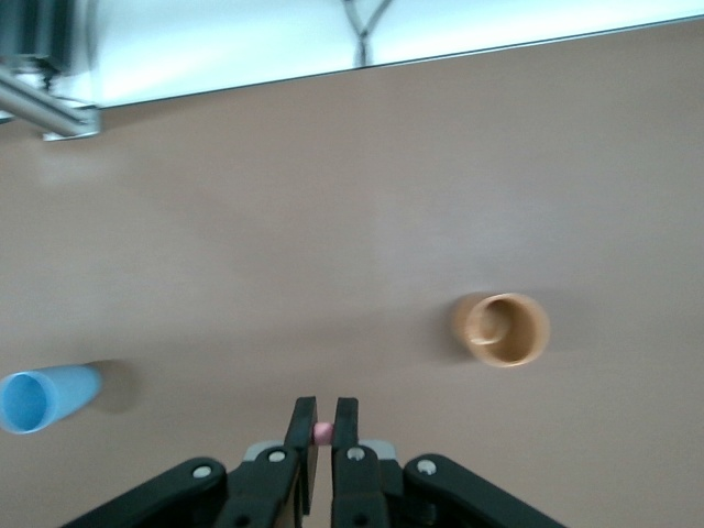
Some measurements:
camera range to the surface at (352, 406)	6 inches
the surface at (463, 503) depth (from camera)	4 inches
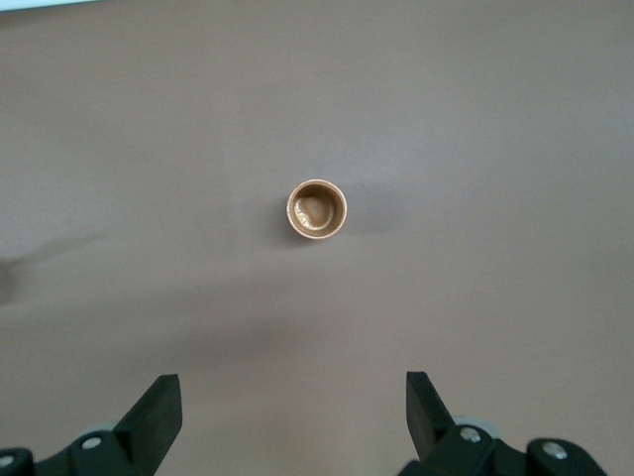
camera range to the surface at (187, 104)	25 inches
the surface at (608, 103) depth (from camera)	25 inches
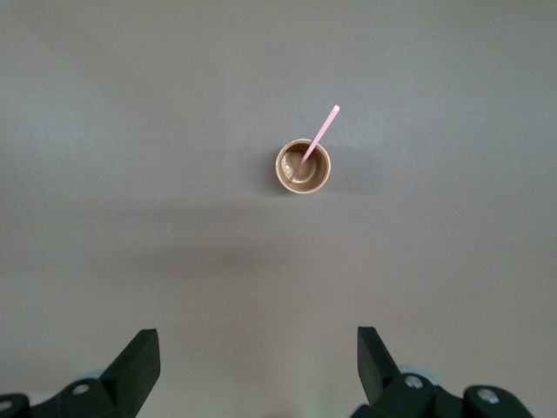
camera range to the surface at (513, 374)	27 inches
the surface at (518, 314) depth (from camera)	26 inches
